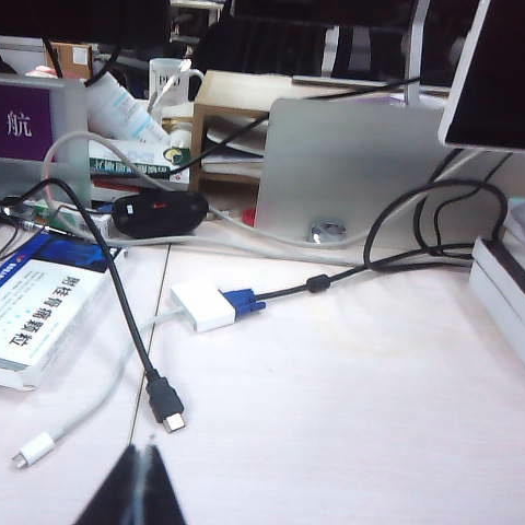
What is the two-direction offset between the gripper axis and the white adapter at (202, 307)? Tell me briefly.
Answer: It's 18 millimeters right and 167 millimeters down.
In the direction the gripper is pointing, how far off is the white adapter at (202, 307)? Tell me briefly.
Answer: About 300 millimeters.
